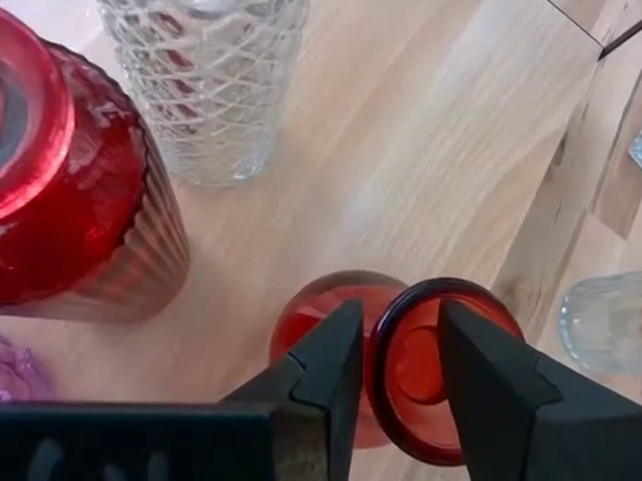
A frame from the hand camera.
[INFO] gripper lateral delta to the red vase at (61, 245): left: 5.9 centimetres
